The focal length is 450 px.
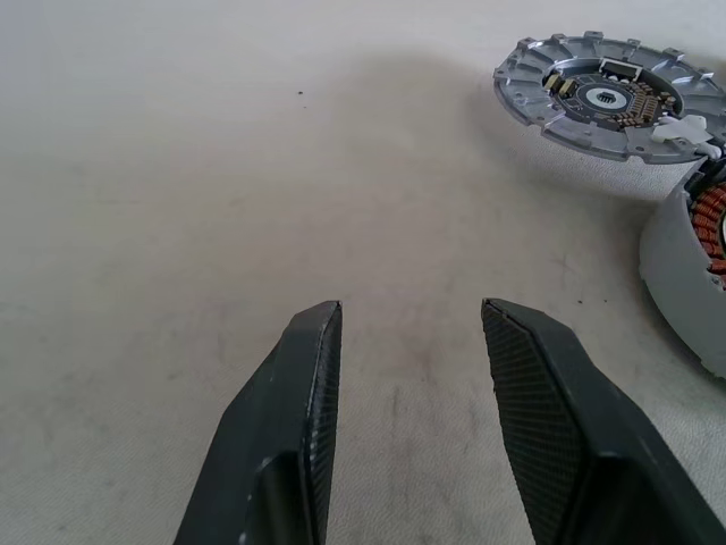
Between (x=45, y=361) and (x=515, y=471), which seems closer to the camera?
(x=515, y=471)

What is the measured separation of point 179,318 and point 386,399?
0.063 meters

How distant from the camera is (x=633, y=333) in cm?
13.5

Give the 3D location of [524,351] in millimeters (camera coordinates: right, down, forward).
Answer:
(29, 14, 81)

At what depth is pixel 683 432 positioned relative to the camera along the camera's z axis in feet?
0.388

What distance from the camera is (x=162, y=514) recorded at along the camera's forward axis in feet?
0.328

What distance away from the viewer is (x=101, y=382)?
0.383ft

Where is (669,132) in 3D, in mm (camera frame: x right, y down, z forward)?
(105, -49, 150)

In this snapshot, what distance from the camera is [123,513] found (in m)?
0.100

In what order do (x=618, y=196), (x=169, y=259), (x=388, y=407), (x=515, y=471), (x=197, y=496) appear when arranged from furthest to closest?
(x=618, y=196), (x=169, y=259), (x=388, y=407), (x=515, y=471), (x=197, y=496)

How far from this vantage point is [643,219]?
16.5cm

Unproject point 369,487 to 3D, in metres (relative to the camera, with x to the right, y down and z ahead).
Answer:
(0.002, 0.051, 0.106)

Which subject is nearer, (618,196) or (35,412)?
(35,412)

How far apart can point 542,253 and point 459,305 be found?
0.038 m

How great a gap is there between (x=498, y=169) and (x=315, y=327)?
0.114 meters

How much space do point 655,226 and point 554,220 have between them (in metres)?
0.032

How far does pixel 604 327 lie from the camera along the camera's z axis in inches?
5.34

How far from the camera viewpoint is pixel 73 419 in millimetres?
111

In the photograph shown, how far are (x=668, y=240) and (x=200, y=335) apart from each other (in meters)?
0.139

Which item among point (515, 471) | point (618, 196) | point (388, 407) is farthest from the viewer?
point (618, 196)

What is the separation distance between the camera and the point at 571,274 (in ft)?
0.482

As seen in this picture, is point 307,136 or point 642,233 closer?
point 642,233

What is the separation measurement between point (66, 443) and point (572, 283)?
150mm
